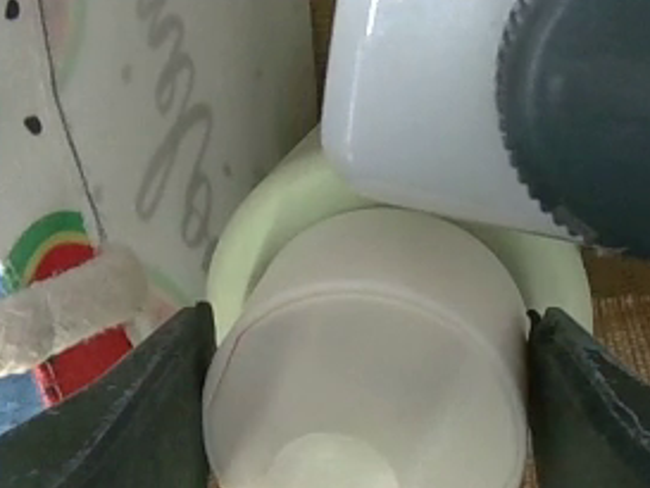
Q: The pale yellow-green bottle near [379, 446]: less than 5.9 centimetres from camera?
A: No
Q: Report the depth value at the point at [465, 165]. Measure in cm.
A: 10.9
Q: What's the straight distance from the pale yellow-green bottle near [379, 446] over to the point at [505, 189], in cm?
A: 3.9
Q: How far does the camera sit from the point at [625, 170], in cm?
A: 8.9
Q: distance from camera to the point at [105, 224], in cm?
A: 16.3
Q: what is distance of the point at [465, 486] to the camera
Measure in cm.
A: 12.6
